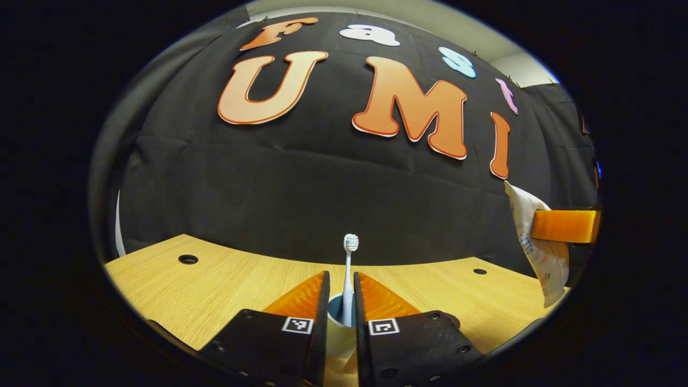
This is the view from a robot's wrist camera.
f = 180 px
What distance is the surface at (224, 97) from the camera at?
about 32.6 cm
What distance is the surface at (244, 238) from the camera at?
about 40.2 cm
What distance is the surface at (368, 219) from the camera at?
about 43.0 cm
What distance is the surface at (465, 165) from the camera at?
about 46.0 cm
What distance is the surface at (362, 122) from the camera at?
about 38.3 cm
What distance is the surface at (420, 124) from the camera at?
about 40.0 cm
